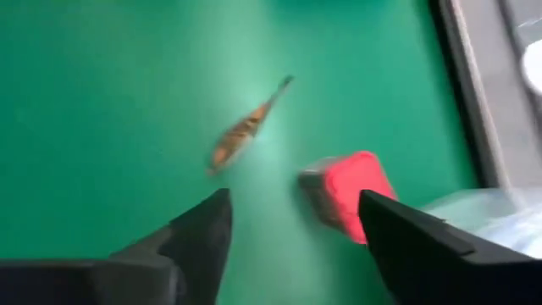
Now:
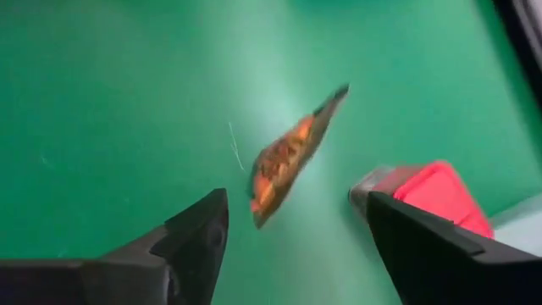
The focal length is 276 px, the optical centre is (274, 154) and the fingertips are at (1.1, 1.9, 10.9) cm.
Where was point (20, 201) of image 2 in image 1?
out of view
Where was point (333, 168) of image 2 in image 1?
[285, 153]
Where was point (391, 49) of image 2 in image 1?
[348, 53]
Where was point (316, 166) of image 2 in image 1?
[272, 150]
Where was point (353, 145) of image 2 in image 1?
[304, 134]
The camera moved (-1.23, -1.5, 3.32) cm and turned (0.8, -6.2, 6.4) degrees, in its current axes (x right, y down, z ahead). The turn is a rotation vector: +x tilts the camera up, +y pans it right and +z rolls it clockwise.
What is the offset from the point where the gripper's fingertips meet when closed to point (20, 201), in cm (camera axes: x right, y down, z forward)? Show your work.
In image 1: out of view, so can't triangulate
Depth by eye ≈ 22.6 cm
Right of the camera ≈ -21.1 cm
Down from the camera ≈ 3.9 cm
Offset = (right, down, depth) − fingertips = (-21.1, 3.9, 22.6) − (1.1, 1.9, 10.9) = (-22.2, 2.0, 11.7) cm
Is that point where the fingertips would close? no
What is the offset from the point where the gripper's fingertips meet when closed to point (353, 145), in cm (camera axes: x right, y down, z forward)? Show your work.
In image 1: (304, 134)
Lens distortion: small
Without the rotation = (304, 134) rotated by (-0.8, 6.2, -6.4) degrees = (332, 133)
Parallax in x = 332 − 353 = -21 px
Pixels from centre = 332 − 274 = 58 px
Depth = (focal length × move right − pixels from centre × move ahead) / parallax = (276 × (-1.23) − 58 × 3.32) / (-21) = (-339.48 − 192.56) / (-21) = -532.04 / (-21) = 25.3 cm
Right of the camera = (x − centre x) × depth / focal length = (353 − 274) × 25.3 / 276 = 7.2 cm
Down from the camera = (y − centre y) × depth / focal length = (145 − 154) × 25.3 / 276 = -0.8 cm
Offset = (right, down, depth) − fingertips = (7.2, -0.8, 25.3) − (1.1, 1.9, 10.9) = (6.1, -2.7, 14.4) cm
Is that point where the fingertips would close? no
